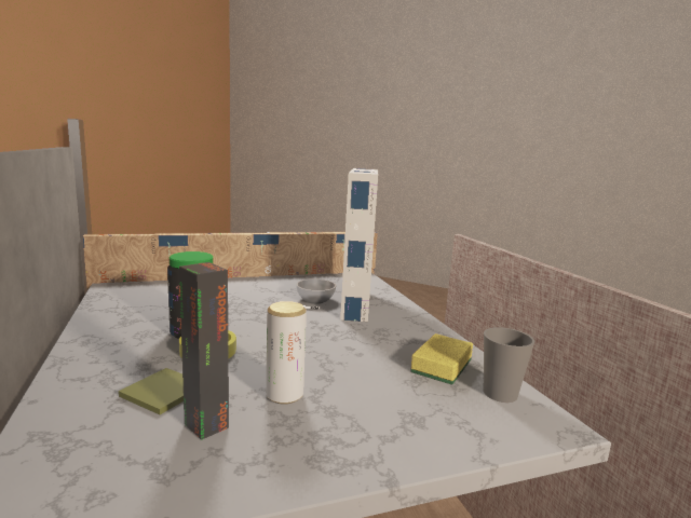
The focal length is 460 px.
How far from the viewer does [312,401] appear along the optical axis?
64.2 cm

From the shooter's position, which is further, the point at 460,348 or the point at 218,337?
the point at 460,348

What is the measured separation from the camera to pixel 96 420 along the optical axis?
57.4 cm

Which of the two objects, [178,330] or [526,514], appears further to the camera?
[526,514]

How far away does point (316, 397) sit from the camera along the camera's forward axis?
2.143 feet

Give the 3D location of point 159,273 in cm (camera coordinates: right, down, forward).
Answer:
(-46.3, 3.6, 113.8)

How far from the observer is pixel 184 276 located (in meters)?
0.52

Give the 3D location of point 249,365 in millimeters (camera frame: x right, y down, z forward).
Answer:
(-154, 171, 736)

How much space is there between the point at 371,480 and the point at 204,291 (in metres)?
0.28

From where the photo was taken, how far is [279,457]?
52.5 centimetres

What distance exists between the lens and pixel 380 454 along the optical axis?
0.54m

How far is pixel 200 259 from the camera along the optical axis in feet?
2.60

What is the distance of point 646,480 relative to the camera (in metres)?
0.84

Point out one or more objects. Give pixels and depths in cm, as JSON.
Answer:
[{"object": "box", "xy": [358, 244], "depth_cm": 90.8}, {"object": "bowl", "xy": [315, 295], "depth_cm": 100.6}, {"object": "sponge", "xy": [442, 358], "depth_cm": 72.5}]

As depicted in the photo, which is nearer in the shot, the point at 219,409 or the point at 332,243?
the point at 219,409

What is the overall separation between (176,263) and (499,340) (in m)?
0.54

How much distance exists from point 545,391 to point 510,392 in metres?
0.49

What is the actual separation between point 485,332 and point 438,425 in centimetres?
15.8
